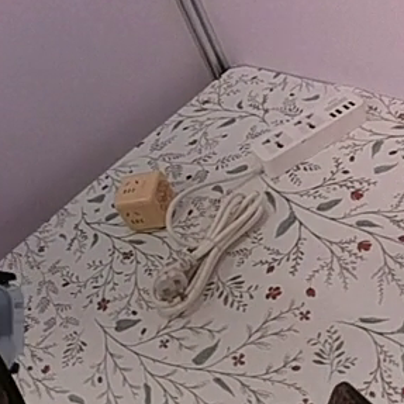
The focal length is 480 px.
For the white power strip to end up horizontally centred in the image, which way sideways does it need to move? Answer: left
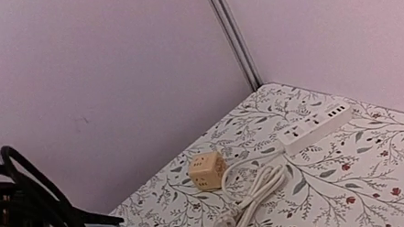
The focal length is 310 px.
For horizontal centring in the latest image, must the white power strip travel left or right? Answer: left
